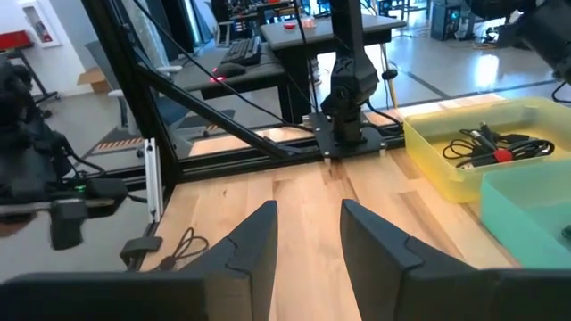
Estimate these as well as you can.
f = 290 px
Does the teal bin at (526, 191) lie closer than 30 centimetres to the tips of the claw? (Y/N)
N

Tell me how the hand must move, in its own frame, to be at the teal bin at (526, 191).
right: 31.3 centimetres, then down: 11.4 centimetres, then forward: 24.6 centimetres

